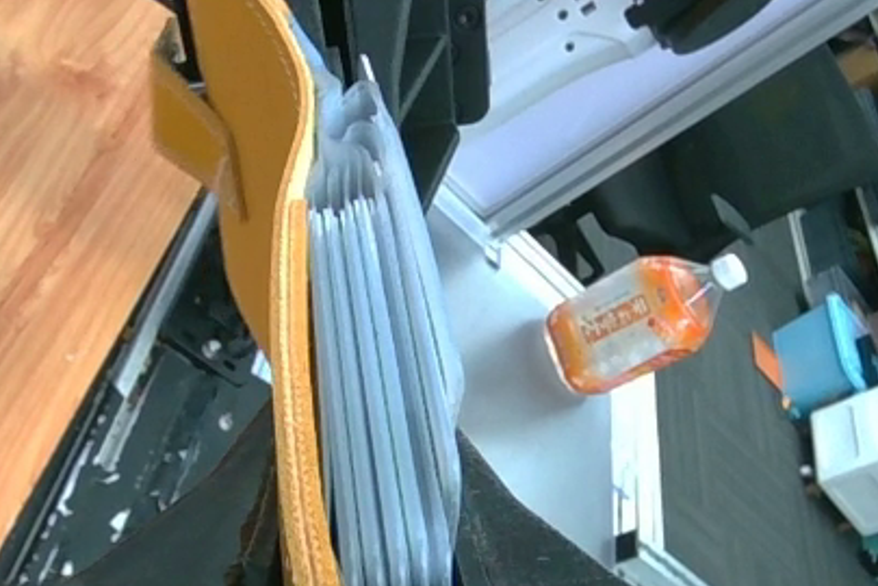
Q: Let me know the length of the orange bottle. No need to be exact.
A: Approximately 0.20 m.
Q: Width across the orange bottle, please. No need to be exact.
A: About 0.10 m.
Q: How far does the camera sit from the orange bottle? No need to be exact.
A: Looks like 0.90 m.
